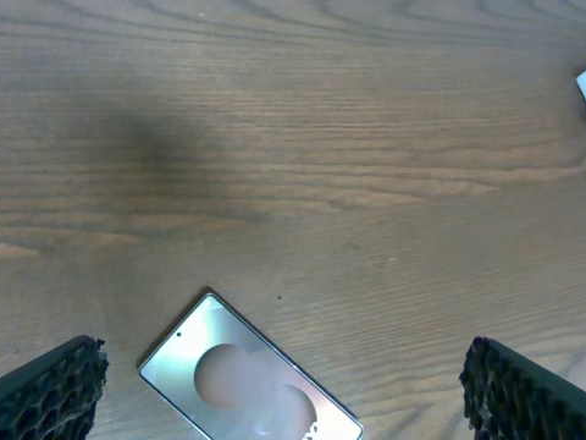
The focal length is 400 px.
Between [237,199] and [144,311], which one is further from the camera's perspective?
[237,199]

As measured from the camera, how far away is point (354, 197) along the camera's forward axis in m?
0.381

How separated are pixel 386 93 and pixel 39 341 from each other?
1.292 ft

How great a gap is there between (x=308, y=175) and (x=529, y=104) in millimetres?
325

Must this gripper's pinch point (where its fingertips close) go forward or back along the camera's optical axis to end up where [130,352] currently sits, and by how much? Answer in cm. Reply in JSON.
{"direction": "forward", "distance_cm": 19.0}

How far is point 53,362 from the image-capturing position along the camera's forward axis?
0.262 ft

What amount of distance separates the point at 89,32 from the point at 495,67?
1.531 ft

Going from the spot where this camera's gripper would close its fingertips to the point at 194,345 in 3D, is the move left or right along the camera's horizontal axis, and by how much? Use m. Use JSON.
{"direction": "left", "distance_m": 0.070}

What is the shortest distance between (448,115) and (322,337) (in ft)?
0.958

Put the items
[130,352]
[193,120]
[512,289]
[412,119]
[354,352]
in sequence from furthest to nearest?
[412,119]
[512,289]
[193,120]
[354,352]
[130,352]

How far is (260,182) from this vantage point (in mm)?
359

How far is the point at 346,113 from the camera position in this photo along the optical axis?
41.2 centimetres

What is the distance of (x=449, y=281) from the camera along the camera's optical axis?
1.253 feet

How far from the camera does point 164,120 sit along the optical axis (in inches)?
13.85

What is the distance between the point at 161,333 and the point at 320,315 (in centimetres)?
12.8

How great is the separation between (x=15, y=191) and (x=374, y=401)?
0.328m

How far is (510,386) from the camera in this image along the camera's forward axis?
0.083 metres

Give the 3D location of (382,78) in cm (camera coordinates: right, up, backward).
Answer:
(10.0, 15.7, -44.2)

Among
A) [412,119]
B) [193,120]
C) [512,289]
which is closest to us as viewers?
[193,120]

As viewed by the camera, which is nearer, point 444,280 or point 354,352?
point 354,352

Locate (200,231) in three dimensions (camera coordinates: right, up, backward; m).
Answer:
(-0.077, -0.010, -0.329)

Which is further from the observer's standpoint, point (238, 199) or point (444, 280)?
point (444, 280)

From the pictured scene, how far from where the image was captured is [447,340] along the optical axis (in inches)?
14.23

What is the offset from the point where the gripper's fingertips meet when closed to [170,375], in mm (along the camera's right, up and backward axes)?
(-85, -77, -186)

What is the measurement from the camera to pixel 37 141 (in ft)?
1.033

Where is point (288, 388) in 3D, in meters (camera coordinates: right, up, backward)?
(-0.003, -0.128, -0.302)

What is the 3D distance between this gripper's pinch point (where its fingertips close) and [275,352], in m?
0.224
